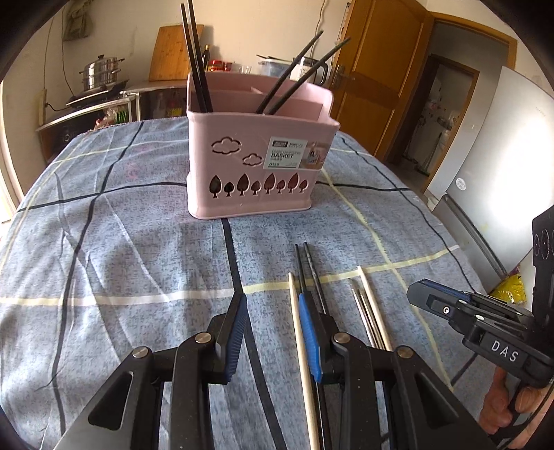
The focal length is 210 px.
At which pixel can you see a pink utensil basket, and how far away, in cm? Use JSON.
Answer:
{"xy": [249, 166], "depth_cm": 19.0}

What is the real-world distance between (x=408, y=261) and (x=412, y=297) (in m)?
0.11

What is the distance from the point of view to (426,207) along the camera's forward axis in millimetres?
345

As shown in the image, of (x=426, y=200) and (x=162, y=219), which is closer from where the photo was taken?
(x=162, y=219)

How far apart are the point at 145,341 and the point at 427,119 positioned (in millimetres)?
3926

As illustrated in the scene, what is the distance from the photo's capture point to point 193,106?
151 mm

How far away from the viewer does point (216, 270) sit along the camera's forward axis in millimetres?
172

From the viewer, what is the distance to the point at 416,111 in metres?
2.15

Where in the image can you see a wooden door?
[378, 69]

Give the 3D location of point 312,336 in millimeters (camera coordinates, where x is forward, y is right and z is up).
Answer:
(82, 16, -40)

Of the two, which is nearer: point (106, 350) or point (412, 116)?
point (106, 350)

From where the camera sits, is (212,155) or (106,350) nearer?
(106,350)

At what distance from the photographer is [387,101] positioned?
1.22 meters

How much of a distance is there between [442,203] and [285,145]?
0.96m

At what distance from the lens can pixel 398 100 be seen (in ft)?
3.99

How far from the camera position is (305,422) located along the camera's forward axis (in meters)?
0.10

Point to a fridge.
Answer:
[501,172]

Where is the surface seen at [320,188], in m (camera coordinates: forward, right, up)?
(0.293, 0.066, 0.076)

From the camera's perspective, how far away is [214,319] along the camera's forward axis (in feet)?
0.31

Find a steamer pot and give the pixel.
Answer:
(100, 73)
